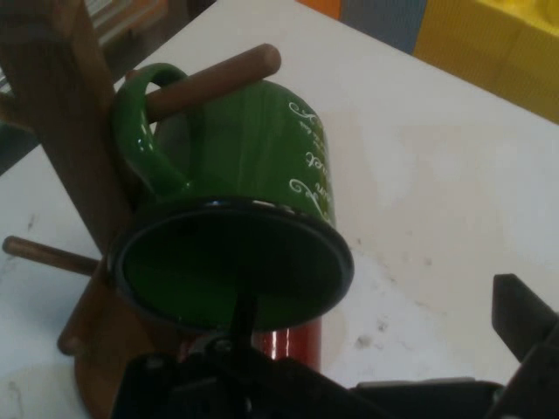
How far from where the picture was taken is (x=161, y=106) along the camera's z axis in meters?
0.193

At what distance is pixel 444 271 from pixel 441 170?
0.464 feet

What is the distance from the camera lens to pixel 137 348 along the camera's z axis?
0.403 meters

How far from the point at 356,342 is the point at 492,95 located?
15.21 inches

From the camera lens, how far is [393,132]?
1.959ft

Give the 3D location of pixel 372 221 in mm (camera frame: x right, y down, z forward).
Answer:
(88, 12, 503)

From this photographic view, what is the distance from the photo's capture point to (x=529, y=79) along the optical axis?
39.66 inches

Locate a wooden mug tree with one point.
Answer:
[61, 131]

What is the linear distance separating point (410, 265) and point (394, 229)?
46mm

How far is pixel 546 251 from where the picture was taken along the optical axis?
48.3 cm

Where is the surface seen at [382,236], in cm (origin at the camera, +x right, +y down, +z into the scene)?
(9.4, 2.5, 48.9)

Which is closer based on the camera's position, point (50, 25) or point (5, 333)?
point (50, 25)

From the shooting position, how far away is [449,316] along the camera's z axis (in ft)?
1.426

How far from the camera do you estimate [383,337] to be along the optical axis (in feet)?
1.380

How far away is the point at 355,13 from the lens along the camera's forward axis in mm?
1127

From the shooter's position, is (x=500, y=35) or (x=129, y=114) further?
(x=500, y=35)

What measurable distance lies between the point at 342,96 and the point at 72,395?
1.389 ft
